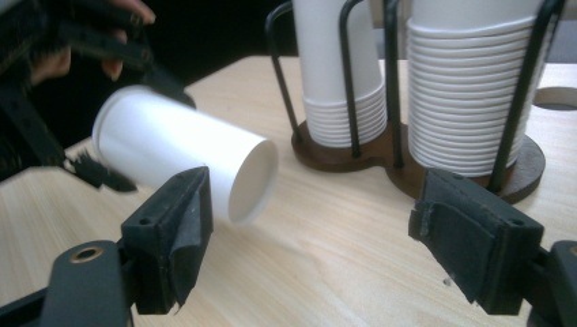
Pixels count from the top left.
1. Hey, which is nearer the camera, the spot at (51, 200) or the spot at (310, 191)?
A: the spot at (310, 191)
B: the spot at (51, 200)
A: the spot at (310, 191)
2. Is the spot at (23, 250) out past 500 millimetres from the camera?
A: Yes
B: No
B: No
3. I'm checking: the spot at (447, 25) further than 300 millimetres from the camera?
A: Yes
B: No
B: No
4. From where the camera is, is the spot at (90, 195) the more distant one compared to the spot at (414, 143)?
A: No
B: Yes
B: Yes
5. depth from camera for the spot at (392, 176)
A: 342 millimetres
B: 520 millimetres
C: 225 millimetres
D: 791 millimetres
C: 225 millimetres
